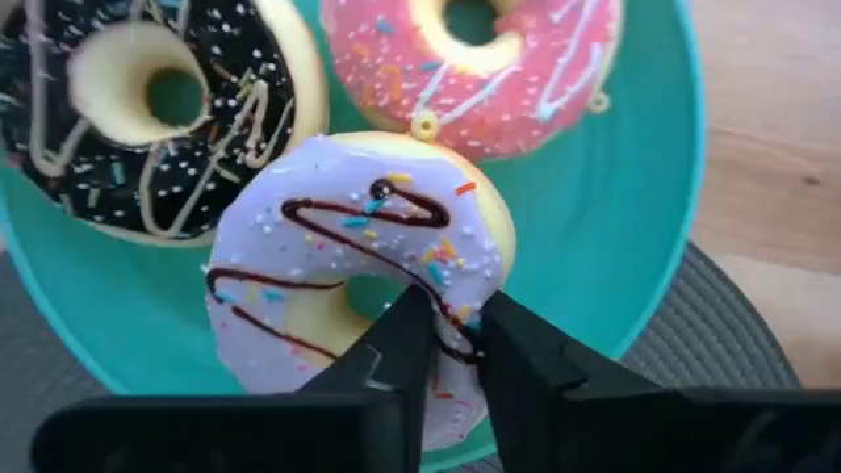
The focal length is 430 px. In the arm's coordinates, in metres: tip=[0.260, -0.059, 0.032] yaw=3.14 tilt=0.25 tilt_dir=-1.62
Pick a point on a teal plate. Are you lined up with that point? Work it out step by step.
Teal plate: pixel (643, 250)
Spot straight below the gripper: (457, 308)
Offset right in the picture ≈ 0.065 m
Offset up in the picture ≈ 0.010 m
Picture right, in the arm's axes = (cos(yaw), sin(yaw)) = (cos(3.14), sin(3.14)) = (-1.000, 0.002)
Picture up, in the arm's axes = (-sin(yaw), cos(yaw)) = (-0.002, -1.000)
Move = offset right × picture right + offset up × picture up = 0.065 × (-1.000, 0.002) + 0.010 × (-0.002, -1.000) = (-0.065, -0.010) m
Goal = tip + move = (0.260, -0.059) + (-0.065, -0.010) = (0.195, -0.069) m
Distance to move = √((-0.065)² + (-0.010)²) = 0.066 m
Lined up (within 0.02 m)? 0.066 ≥ 0.02, so no
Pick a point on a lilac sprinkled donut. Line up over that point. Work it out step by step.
Lilac sprinkled donut: pixel (362, 268)
Spot straight below the gripper: (457, 308)
Offset right in the picture ≈ -0.023 m
Offset up in the picture ≈ 0.012 m
Picture right, in the arm's axes = (cos(yaw), sin(yaw)) = (cos(3.14), sin(3.14)) = (-1.000, 0.002)
Picture up, in the arm's axes = (-sin(yaw), cos(yaw)) = (-0.002, -1.000)
Move = offset right × picture right + offset up × picture up = -0.023 × (-1.000, 0.002) + 0.012 × (-0.002, -1.000) = (0.023, -0.012) m
Goal = tip + move = (0.260, -0.059) + (0.023, -0.012) = (0.283, -0.071) m
Distance to move = √(0.023² + (-0.012)²) = 0.026 m
Lined up already (within 0.02 m)? 0.026 ≥ 0.02, so no
